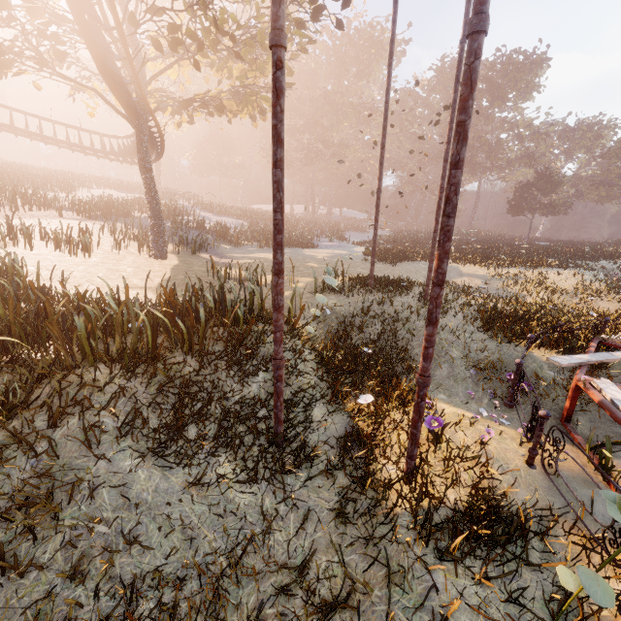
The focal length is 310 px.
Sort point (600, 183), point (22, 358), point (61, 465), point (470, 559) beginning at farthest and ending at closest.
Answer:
point (600, 183), point (22, 358), point (61, 465), point (470, 559)

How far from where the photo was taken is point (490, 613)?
3203 mm

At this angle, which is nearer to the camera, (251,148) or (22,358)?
(22,358)

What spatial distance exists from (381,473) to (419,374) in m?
1.81

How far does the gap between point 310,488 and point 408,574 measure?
1.67 metres

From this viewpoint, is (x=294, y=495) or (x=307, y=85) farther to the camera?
(x=307, y=85)

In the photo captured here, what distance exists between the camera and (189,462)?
410 centimetres

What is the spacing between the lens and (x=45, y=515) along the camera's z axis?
3455 mm

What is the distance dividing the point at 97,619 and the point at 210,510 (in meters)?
1.30

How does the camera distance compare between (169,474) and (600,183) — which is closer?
(169,474)

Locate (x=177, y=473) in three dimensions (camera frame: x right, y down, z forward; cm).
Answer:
(-182, 222, 424)

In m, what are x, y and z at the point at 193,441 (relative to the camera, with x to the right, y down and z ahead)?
(-1.74, 1.95, 4.63)

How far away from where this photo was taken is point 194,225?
26922 millimetres

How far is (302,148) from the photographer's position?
4888cm

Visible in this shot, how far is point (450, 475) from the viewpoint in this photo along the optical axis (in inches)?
184

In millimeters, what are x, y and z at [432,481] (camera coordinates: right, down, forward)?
(1756, 2469, 4477)

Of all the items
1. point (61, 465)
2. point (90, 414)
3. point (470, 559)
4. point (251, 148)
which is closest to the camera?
point (470, 559)

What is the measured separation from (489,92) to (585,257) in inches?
1501

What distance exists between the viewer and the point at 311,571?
3732mm

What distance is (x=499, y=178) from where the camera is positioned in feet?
183

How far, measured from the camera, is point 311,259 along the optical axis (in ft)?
66.0

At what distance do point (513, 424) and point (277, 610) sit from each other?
19.0ft

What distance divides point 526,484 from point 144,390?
6.14m
